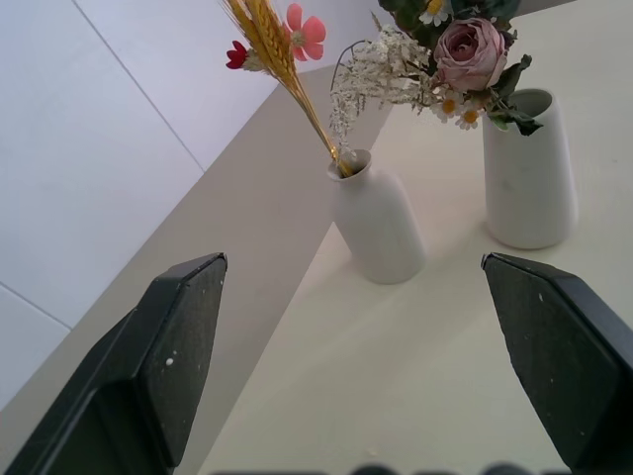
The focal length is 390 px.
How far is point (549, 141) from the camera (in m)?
0.307
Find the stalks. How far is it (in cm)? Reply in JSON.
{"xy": [274, 47], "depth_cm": 31.3}
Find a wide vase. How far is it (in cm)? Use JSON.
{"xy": [529, 171], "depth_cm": 31.9}
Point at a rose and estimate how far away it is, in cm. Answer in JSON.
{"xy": [472, 51], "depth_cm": 22.2}
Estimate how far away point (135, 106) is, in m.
0.716
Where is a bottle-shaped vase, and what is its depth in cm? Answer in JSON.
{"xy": [376, 226], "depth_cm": 37.7}
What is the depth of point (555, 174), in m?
0.328
